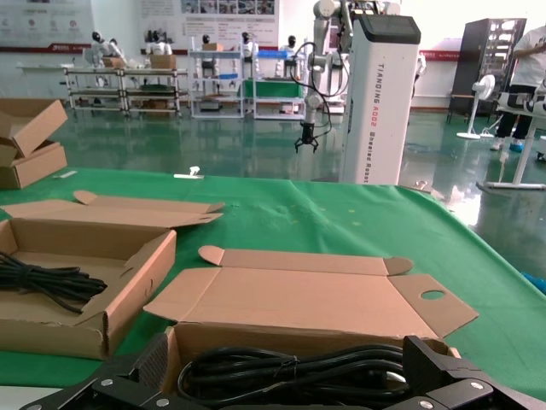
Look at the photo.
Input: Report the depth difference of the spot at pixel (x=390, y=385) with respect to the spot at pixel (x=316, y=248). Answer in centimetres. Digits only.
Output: -27.0
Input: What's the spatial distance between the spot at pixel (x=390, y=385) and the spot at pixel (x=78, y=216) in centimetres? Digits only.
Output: 46.8
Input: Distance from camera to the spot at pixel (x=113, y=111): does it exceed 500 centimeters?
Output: yep
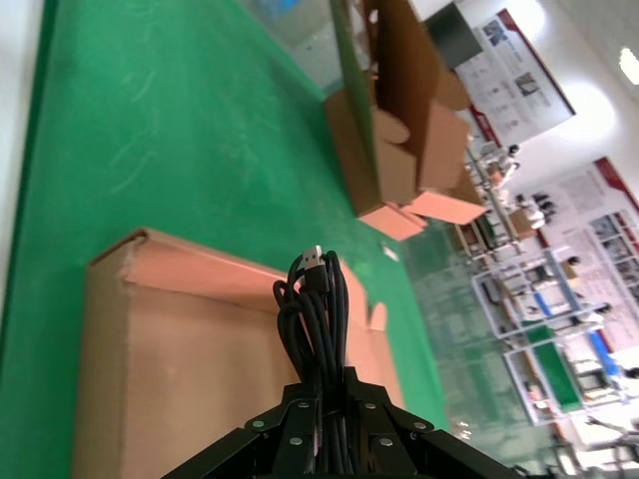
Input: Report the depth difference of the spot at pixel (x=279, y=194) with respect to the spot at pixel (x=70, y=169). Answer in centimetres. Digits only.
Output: 20.6
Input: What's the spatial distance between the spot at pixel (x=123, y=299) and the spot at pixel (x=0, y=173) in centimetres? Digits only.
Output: 9.3
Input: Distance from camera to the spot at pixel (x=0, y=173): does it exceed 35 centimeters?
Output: nope
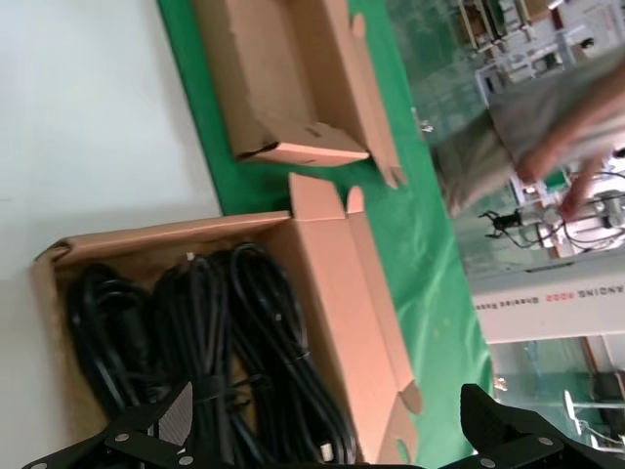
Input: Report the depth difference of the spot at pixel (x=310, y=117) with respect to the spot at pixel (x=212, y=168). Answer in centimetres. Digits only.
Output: 14.2
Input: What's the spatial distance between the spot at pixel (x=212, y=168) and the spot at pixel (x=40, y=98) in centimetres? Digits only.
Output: 13.0
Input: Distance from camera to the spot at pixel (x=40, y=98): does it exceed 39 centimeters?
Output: nope
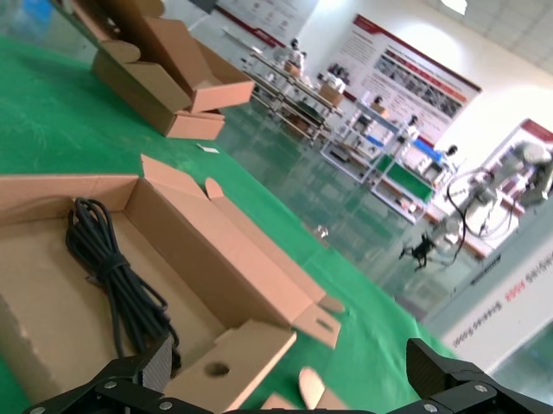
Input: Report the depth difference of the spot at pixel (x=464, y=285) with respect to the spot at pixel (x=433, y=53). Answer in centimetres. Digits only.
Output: -429.0
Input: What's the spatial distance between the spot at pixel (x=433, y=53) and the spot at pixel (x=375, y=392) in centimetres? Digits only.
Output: 660.1
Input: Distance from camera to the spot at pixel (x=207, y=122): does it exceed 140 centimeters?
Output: nope
